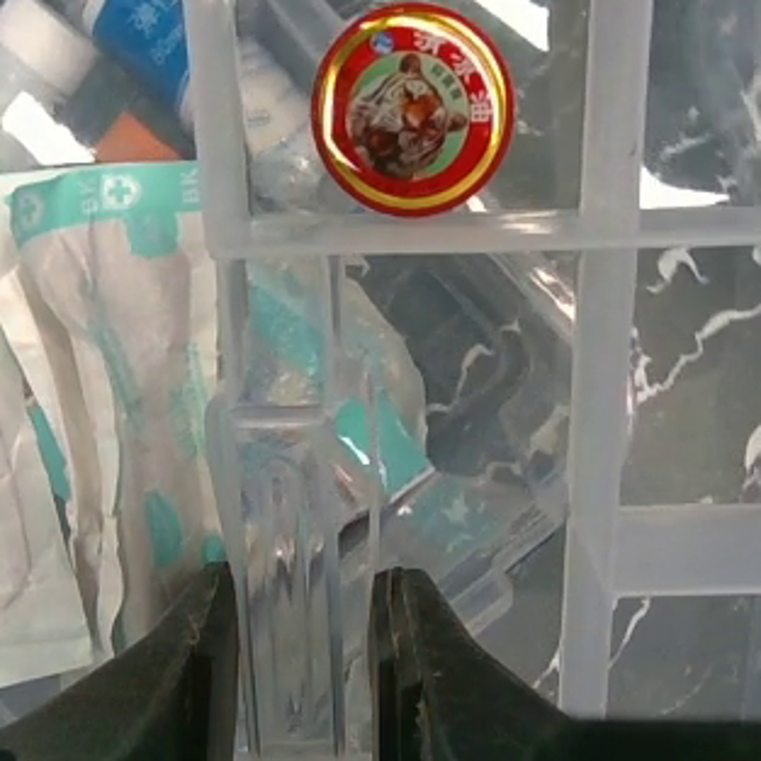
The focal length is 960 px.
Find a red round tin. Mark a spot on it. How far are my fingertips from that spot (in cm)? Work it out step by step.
Where the fingertips would meet: at (314, 581), depth ~ 14.9 cm
Red round tin: at (409, 100), depth ~ 12.6 cm
Forward = object depth - fingertip depth = 12.6 - 14.9 = -2.3 cm
Right of the fingertips ~ 1.4 cm
Down from the fingertips ~ -6.6 cm
Total distance = sqrt(forward**2 + right**2 + down**2) = sqrt((-2.3)**2 + 1.4**2 + (-6.6)**2) = 7.1 cm
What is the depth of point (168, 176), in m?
0.13
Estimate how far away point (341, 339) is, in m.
0.14
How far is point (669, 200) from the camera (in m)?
0.31
